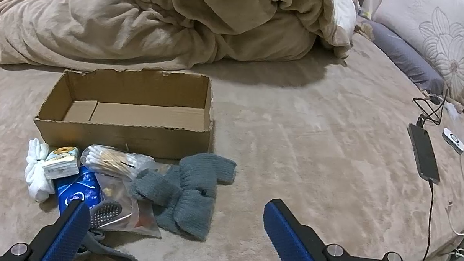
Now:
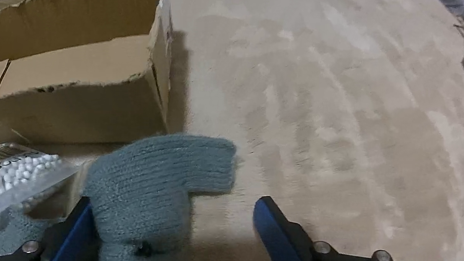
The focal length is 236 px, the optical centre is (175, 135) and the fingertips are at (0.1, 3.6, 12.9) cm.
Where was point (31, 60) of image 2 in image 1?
[116, 106]
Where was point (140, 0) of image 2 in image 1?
[195, 89]
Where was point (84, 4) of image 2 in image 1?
[163, 83]
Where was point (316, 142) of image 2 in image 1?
[272, 167]
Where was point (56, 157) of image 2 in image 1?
[152, 158]
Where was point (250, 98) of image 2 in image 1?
[243, 146]
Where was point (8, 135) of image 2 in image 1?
[118, 144]
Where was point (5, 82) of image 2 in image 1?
[97, 115]
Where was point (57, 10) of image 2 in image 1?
[144, 82]
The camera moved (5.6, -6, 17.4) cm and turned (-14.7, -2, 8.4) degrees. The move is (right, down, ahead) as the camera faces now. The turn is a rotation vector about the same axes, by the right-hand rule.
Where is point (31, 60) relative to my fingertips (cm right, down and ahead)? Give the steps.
Same point in image 1: (116, 106)
Lens distortion: too large to triangulate
Estimated depth: about 21.8 cm
Right of the camera: about -16.1 cm
Down from the camera: about -8.3 cm
From the fingertips = (right, down, depth) - fingertips = (-16.1, -8.3, 21.8) - (0.1, 3.6, 12.9) = (-16.2, -11.9, 8.9) cm
Would the fingertips close on that exact spot? no
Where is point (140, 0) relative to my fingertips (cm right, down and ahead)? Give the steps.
Same point in image 1: (195, 89)
Lens distortion: too large to triangulate
Estimated depth: about 17.5 cm
Right of the camera: about -3.0 cm
Down from the camera: about -11.3 cm
From the fingertips = (right, down, depth) - fingertips = (-3.0, -11.3, 17.5) - (0.1, 3.6, 12.9) = (-3.1, -14.9, 4.6) cm
Would the fingertips close on that exact spot? no
